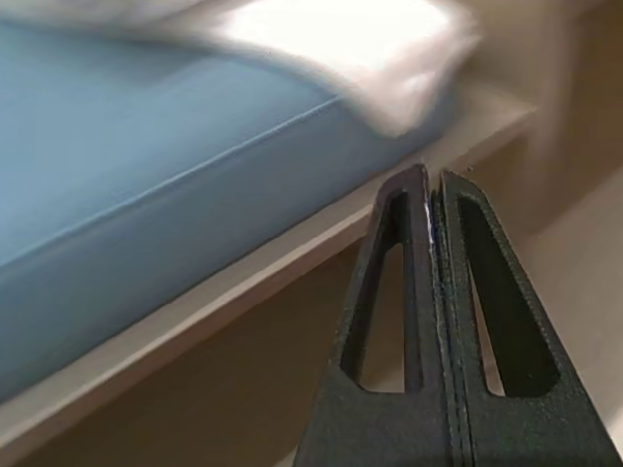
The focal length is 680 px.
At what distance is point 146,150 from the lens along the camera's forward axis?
410mm

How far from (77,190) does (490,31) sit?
37.7 centimetres

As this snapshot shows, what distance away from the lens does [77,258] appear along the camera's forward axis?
38.4cm

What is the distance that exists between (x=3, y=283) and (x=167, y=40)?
21.7 centimetres

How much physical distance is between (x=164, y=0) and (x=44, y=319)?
0.219 m

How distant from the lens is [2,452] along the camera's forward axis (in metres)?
0.385

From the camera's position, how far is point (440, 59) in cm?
48.0

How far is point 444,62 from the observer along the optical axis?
0.483 metres

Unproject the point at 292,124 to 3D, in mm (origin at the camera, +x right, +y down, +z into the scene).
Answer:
(-12, -72, 443)

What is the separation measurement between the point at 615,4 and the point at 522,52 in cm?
123.1

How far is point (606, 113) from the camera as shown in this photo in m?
1.275

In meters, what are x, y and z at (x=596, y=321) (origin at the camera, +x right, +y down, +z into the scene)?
(0.404, 0.123, 0.926)

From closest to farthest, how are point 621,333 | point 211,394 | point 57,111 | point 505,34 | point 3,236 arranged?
point 3,236
point 57,111
point 505,34
point 211,394
point 621,333

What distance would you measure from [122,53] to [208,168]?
5.15 inches

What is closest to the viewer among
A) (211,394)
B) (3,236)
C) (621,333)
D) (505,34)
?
(3,236)

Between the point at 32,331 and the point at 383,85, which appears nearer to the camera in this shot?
the point at 32,331

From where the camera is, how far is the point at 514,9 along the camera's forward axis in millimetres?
547

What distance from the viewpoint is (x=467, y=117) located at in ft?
1.869

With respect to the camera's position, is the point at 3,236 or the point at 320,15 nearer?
the point at 3,236

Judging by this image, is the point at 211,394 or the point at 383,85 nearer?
the point at 383,85

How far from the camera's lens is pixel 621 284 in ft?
3.178

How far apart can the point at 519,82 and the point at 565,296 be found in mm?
484

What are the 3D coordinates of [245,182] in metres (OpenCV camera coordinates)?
(-0.041, -0.033, 0.436)
